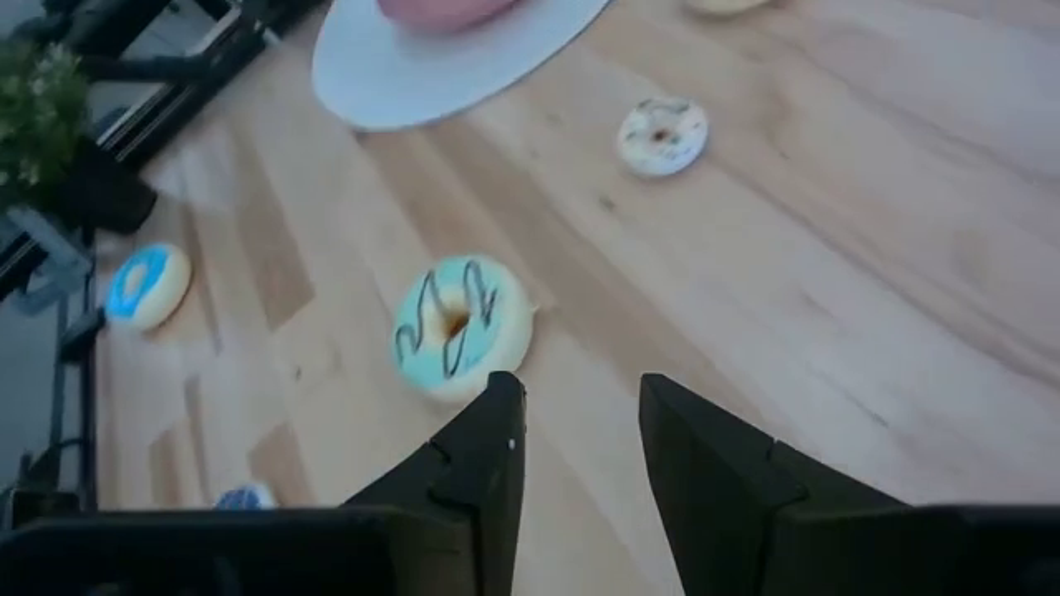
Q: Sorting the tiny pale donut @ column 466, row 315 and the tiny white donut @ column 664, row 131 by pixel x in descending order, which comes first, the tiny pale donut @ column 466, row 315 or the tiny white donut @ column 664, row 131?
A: The tiny white donut
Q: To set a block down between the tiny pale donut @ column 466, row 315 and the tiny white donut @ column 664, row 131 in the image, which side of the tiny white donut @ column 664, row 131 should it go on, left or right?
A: Left
